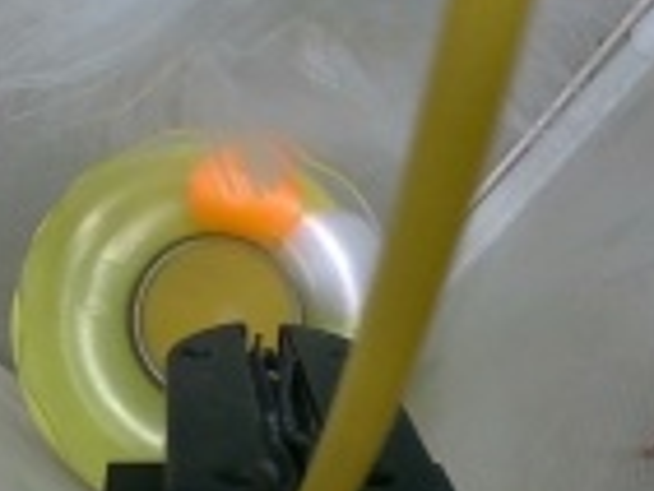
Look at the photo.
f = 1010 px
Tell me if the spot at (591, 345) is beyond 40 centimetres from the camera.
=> no
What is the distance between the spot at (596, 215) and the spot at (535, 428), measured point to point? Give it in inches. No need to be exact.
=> 3 inches
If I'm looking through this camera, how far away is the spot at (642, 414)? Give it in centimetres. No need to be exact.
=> 15 centimetres
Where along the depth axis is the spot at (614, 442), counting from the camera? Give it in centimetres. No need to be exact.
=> 15 centimetres
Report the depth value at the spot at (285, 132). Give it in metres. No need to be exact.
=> 0.27 metres
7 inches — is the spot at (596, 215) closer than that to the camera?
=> no
